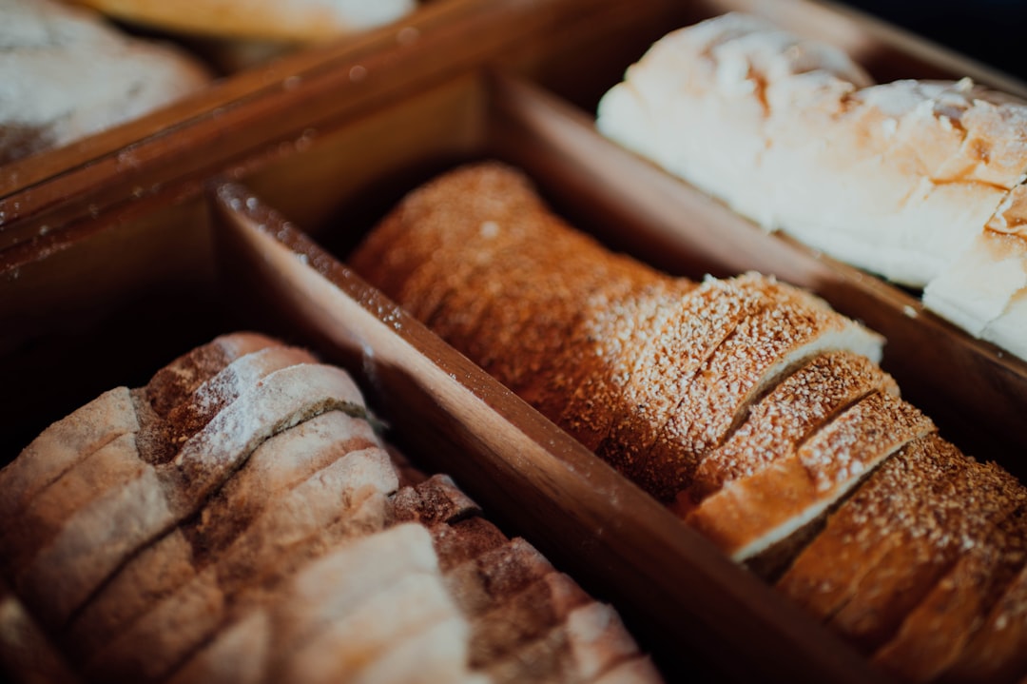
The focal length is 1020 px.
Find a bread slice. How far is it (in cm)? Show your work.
Pixel: (176, 487)
Edges: (28, 597), (333, 366)
Span in the image = sqrt((333 - 28)^2 + (597 - 366)^2) = 383 px
Physical span ≈ 12.5 cm
Depth = focal length * physical span / span in the image = 1020 * 12.5 / 383 = 33.3 cm
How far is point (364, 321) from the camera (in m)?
0.388
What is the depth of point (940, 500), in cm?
33.7
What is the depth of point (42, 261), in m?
0.400
